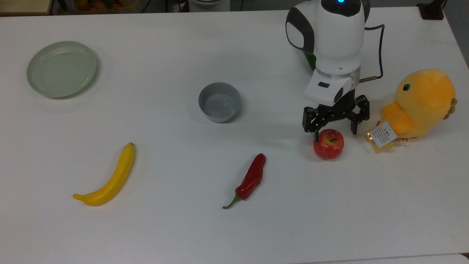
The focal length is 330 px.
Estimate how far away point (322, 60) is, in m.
0.643
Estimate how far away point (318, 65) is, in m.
0.662
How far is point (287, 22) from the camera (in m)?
0.680
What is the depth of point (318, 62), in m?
0.656
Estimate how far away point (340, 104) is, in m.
0.697
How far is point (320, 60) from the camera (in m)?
0.650
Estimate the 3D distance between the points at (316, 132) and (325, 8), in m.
0.311
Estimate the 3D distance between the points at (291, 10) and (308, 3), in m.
0.044
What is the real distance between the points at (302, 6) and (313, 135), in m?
0.306
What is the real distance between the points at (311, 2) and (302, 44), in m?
0.080
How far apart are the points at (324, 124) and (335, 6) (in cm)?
28.4
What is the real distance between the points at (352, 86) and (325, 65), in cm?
7.6
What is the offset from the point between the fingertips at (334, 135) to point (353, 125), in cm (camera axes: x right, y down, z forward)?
3.8, -2.4, -2.4
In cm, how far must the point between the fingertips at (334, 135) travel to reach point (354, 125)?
5.3
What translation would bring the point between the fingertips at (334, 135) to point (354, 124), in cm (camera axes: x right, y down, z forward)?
3.8, -2.7, -3.4
